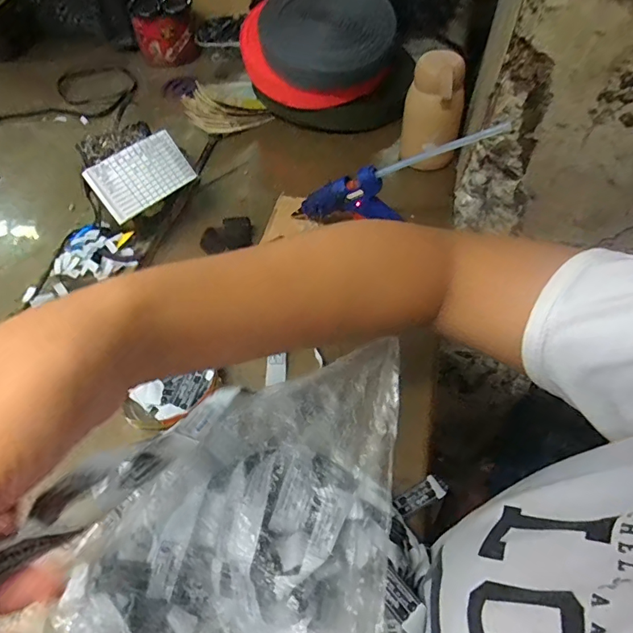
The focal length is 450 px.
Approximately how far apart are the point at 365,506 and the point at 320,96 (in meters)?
0.57

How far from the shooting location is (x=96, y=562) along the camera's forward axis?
280 mm

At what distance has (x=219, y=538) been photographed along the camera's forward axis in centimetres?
30.4

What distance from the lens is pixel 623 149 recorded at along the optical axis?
407mm

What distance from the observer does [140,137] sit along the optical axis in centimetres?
50.6

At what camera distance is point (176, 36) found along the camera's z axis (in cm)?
80.4

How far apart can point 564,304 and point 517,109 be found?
26.7 cm

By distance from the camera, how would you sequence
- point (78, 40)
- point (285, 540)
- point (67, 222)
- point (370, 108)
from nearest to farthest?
1. point (285, 540)
2. point (67, 222)
3. point (370, 108)
4. point (78, 40)

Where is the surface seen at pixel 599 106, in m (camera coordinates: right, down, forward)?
(0.241, -0.179, 0.383)

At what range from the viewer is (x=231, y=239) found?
1.781ft

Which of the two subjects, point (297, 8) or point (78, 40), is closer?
point (297, 8)

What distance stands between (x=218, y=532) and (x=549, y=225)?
0.45 meters

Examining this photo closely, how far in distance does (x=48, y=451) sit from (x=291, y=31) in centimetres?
67.1

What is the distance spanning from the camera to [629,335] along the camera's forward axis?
20.5 cm

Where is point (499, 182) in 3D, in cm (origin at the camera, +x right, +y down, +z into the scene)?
(20.0, -14.6, 49.1)

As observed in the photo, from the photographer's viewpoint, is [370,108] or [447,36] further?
[447,36]

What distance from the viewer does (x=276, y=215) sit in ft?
1.91

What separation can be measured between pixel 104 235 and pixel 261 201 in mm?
205

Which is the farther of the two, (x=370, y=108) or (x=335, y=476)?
(x=370, y=108)

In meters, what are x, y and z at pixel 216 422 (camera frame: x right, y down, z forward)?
(-0.068, 0.072, 0.307)

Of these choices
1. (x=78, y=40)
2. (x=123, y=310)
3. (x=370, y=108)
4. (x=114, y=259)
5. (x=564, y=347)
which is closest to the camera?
(x=123, y=310)

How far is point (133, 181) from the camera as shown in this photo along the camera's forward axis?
0.49 meters

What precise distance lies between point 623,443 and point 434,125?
463mm
